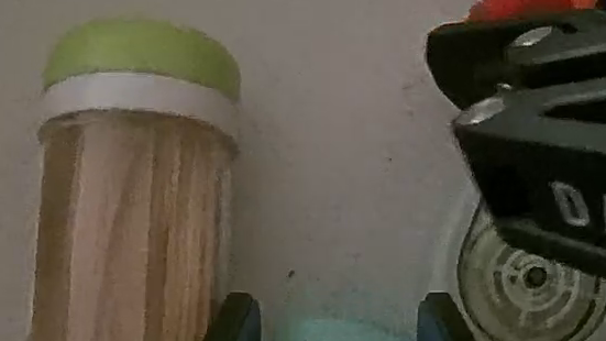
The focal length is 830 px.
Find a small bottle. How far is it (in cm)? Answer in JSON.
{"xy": [136, 96], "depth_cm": 16.1}
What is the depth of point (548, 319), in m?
0.18
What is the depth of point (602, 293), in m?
0.18
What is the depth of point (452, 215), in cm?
18.9
